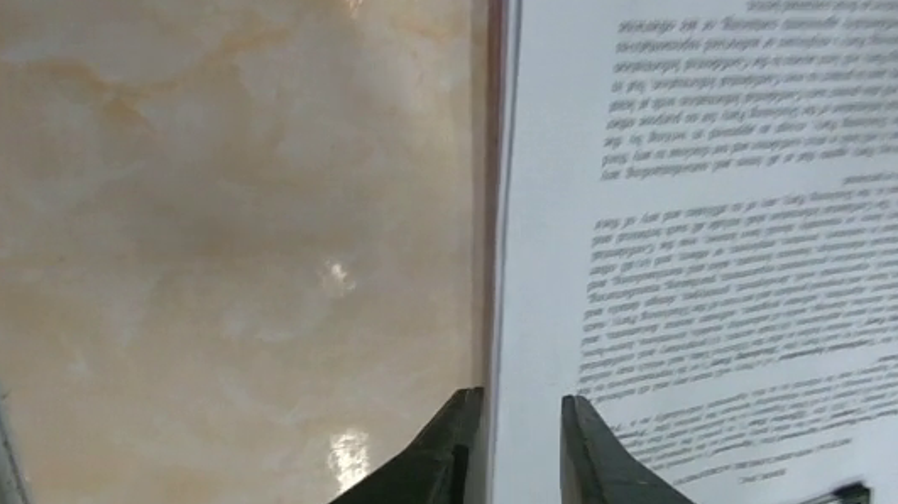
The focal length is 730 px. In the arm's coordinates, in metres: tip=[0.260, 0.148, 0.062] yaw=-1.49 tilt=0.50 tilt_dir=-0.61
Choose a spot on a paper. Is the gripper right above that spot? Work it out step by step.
Paper: at (817, 100)
Going straight down, the gripper lands at: (456, 310)
Offset right in the picture ≈ 0.102 m
Offset up in the picture ≈ 0.047 m
Picture right, in the arm's axes = (cos(yaw), sin(yaw)) = (cos(-1.49), sin(-1.49)) = (0.081, -0.997)
Picture up, in the arm's axes = (-sin(yaw), cos(yaw)) = (0.997, 0.081)
Move = offset right · picture right + offset up · picture up = 0.102 · (0.081, -0.997) + 0.047 · (0.997, 0.081) = (0.055, -0.098) m
Target = tip + move = (0.260, 0.148) + (0.055, -0.098) = (0.315, 0.050) m
Distance to move = √(0.055² + (-0.098)²) = 0.112 m
Lined up (within 0.02 m)? 0.112 ≥ 0.02, so no
